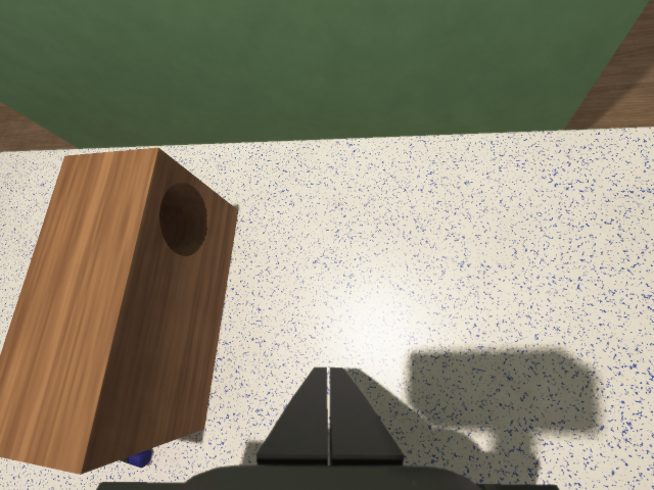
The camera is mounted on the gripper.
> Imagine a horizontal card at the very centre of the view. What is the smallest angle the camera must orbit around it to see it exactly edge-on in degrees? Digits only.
68
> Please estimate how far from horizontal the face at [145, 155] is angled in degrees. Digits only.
0
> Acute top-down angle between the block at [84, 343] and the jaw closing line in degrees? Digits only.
86
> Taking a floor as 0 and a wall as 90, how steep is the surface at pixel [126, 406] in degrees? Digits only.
90
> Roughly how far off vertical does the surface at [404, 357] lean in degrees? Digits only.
90
